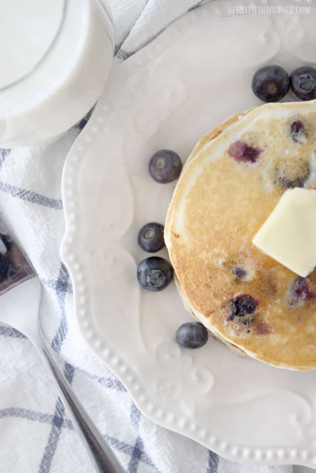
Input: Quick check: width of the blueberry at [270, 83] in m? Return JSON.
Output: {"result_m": 0.016}
